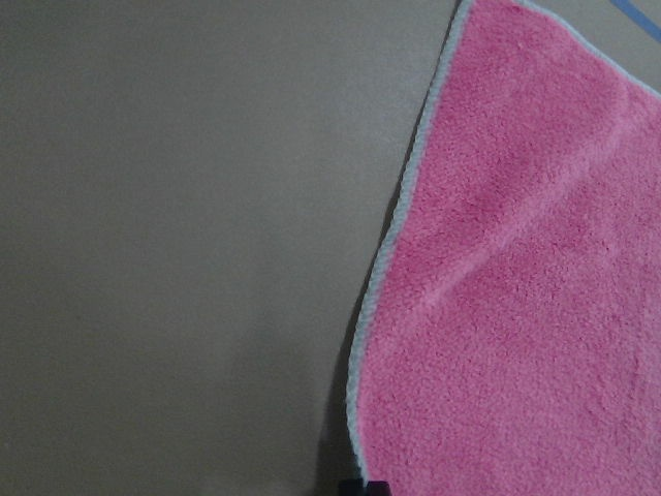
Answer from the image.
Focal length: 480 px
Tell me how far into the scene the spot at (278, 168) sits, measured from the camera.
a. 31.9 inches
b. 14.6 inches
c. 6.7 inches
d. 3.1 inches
c
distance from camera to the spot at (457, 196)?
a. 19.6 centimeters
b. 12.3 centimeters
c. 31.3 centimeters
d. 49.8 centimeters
a
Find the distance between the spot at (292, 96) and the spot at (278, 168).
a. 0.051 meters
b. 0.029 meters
b
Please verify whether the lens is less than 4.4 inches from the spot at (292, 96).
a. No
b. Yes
a
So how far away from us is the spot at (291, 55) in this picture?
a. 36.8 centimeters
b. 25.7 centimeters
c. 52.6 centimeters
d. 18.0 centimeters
d
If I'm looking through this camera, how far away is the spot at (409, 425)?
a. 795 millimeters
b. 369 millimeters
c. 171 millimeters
c
